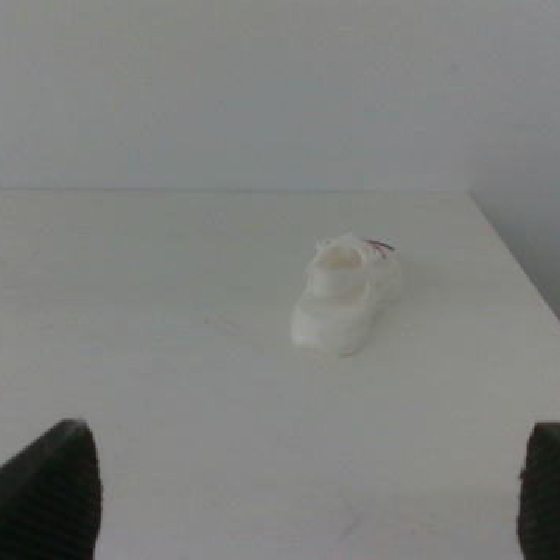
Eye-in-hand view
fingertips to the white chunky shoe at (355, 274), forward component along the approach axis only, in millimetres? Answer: 298mm
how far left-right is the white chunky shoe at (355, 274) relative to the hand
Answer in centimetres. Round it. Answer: right 4cm
